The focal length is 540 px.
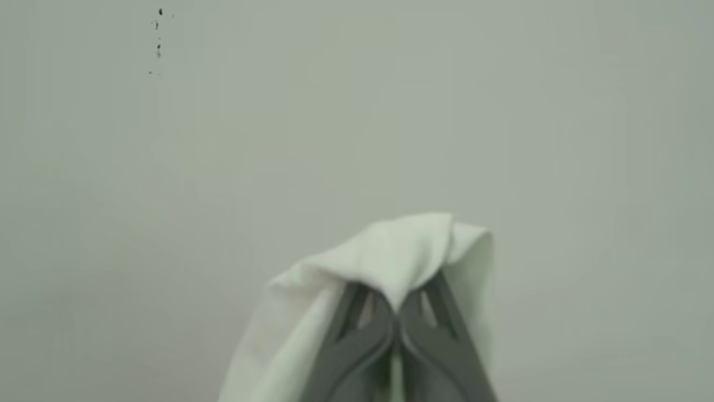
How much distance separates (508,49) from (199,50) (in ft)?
0.760

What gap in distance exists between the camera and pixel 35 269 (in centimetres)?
50.2

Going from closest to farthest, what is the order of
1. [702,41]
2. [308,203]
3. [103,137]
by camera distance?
[702,41]
[308,203]
[103,137]

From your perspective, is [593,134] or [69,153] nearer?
[593,134]

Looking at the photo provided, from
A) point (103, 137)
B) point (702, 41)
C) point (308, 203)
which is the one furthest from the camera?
point (103, 137)

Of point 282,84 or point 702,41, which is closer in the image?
point 702,41

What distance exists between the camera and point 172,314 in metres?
0.450

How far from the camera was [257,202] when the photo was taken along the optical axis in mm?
415

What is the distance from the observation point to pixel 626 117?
324 millimetres

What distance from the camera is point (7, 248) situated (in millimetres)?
513

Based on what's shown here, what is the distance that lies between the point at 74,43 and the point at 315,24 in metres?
0.220

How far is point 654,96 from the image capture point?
319mm

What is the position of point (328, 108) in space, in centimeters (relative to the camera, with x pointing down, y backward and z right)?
(-6.6, -39.0, -2.0)

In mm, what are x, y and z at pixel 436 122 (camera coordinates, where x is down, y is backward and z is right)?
(-53, -365, 54)

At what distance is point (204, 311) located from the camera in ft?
1.437

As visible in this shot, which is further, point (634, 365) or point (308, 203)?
point (308, 203)

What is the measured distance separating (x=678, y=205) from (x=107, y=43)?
0.443 metres

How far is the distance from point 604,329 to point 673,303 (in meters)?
0.045

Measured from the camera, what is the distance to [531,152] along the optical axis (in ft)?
1.129

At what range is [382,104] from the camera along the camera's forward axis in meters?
0.376

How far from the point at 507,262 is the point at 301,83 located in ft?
0.634

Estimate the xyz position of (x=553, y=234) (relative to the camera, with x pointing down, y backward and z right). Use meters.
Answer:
(0.021, -0.340, 0.127)

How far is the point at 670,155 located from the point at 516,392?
0.182m
